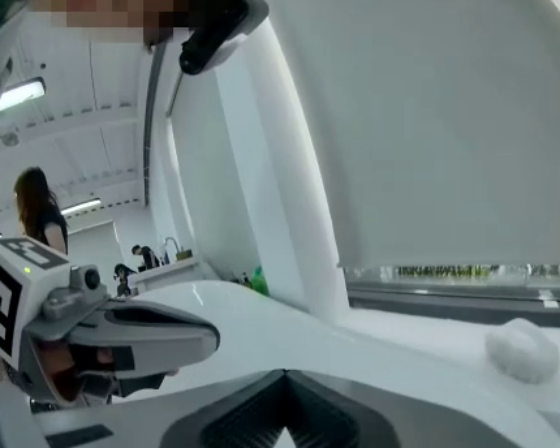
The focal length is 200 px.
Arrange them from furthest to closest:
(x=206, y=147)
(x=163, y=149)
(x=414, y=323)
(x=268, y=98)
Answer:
(x=163, y=149) → (x=206, y=147) → (x=268, y=98) → (x=414, y=323)

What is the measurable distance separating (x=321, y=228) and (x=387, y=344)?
0.400 m

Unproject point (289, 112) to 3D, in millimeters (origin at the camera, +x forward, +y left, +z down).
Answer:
(635, -29, -370)

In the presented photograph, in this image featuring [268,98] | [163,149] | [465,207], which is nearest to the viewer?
[465,207]

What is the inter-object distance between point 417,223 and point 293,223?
0.321m

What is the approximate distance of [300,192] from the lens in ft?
1.957

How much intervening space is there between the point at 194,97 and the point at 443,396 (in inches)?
74.59

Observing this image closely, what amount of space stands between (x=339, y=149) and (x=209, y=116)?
38.91 inches

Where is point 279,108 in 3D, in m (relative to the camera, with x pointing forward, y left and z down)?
(0.616, 0.005, -0.373)

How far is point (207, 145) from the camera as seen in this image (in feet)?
4.155

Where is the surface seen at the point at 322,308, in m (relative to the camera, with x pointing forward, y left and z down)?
(0.571, -0.134, 0.262)

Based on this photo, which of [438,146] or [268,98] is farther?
[268,98]

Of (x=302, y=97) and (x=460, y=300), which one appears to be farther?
(x=302, y=97)

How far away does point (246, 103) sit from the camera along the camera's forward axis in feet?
2.009

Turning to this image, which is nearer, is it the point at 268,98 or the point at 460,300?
the point at 460,300

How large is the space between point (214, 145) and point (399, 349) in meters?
1.300

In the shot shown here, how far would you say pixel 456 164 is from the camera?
1.043ft

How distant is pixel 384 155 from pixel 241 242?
33.60 inches

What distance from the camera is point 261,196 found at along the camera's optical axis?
0.633m

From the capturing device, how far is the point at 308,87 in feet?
1.977

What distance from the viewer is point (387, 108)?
421 millimetres

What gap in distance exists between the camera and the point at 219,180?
1203 millimetres

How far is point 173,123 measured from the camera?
1957mm
